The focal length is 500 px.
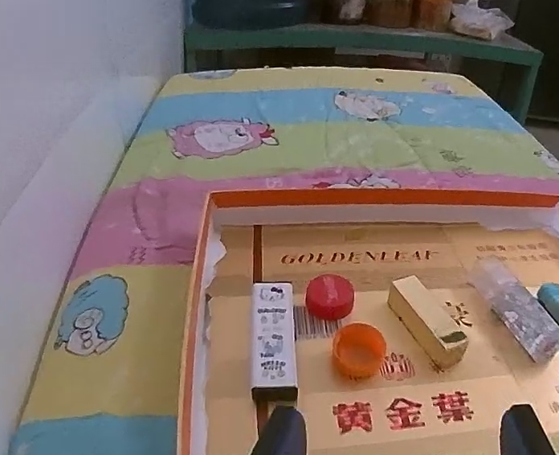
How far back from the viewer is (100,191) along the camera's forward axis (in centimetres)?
45.7

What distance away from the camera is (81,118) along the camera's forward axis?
1.338 ft

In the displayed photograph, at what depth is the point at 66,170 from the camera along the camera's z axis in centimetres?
37.4

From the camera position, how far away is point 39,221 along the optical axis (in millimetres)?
321

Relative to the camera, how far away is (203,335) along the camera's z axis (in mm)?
287

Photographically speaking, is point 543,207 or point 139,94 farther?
point 139,94

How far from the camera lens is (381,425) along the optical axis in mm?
237

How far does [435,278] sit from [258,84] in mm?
471

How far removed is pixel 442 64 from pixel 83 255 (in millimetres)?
2066

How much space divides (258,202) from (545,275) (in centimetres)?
22.7

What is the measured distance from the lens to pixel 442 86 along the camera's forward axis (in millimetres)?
727

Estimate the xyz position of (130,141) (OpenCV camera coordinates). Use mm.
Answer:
(-182, -104, 571)

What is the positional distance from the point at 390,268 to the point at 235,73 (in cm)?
52.2

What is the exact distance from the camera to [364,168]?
469 mm

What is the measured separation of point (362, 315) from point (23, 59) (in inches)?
11.21

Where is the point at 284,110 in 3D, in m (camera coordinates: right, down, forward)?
(0.002, -0.145, 0.605)

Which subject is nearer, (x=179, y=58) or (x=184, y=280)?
(x=184, y=280)

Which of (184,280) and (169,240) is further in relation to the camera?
(169,240)

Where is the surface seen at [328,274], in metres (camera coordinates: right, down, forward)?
(0.031, 0.030, 0.309)

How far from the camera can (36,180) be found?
0.319m

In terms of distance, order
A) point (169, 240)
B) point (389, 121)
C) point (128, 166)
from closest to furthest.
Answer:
point (169, 240) → point (128, 166) → point (389, 121)

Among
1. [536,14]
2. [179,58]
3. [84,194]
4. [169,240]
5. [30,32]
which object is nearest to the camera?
[30,32]

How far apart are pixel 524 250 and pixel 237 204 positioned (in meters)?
0.229
